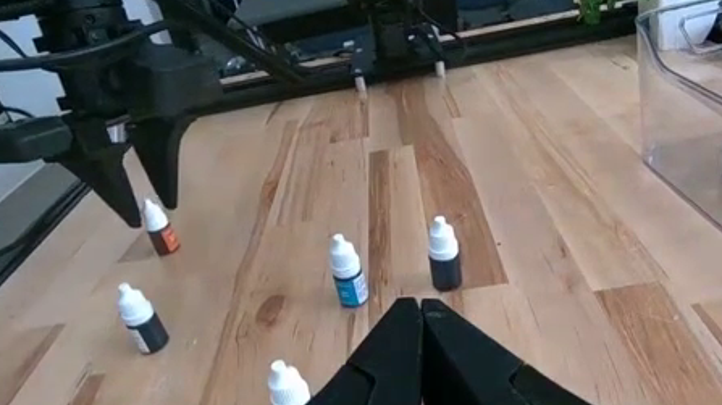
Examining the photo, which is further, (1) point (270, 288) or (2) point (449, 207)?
(2) point (449, 207)

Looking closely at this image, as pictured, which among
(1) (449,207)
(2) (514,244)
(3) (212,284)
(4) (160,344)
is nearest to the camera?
(4) (160,344)

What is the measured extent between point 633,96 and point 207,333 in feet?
1.50

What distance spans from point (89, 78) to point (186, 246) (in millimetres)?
152

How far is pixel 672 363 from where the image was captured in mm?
248

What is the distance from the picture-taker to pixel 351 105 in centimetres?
66.5

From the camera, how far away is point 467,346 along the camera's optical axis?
0.08 meters

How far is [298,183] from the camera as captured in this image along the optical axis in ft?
1.66

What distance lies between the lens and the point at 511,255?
1.135 ft

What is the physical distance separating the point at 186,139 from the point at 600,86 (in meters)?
0.49

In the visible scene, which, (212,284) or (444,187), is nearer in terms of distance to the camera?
(212,284)

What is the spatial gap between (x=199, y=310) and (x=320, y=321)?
0.303 ft

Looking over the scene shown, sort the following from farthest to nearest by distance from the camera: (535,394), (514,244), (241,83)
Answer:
1. (241,83)
2. (514,244)
3. (535,394)

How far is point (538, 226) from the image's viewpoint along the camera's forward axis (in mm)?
367

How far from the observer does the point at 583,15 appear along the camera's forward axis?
0.71 metres

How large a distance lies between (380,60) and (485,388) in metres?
0.68

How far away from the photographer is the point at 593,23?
27.67 inches

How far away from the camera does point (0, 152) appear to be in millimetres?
317

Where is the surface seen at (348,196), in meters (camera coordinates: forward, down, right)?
(0.462, -0.005, -0.011)

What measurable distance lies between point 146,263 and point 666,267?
0.38 m

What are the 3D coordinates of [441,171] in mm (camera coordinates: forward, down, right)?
(466, -26, 71)

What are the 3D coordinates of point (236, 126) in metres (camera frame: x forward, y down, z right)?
(0.685, -0.096, -0.159)
